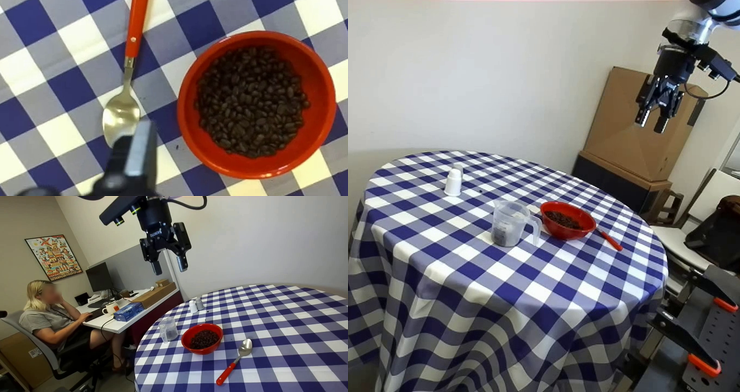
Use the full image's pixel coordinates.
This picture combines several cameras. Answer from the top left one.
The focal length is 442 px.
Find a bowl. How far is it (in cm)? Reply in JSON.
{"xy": [318, 88], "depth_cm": 48.2}
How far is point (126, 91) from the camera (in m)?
0.511
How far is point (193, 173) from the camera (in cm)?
55.1
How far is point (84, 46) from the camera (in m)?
0.499
